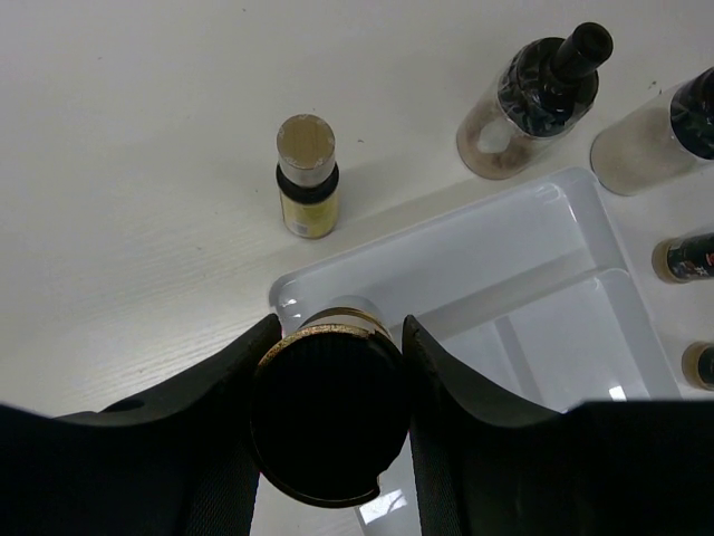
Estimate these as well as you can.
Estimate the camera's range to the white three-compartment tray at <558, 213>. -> 37.5 centimeters
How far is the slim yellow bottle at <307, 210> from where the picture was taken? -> 26.7 centimeters
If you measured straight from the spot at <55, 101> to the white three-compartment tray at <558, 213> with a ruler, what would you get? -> 42.4 centimeters
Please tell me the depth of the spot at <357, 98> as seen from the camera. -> 37.0 centimeters
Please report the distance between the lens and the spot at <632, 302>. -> 34.4 centimeters
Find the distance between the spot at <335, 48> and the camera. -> 37.3 centimeters
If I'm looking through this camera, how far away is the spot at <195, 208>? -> 34.8 centimeters
